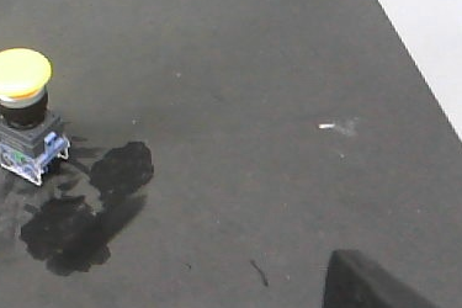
The yellow-capped push-button switch located at (14, 74) lies to the gripper's left.
In the pointing direction, the distance still to close between the jaws and the yellow-capped push-button switch located at (14, 74) is 22 cm.
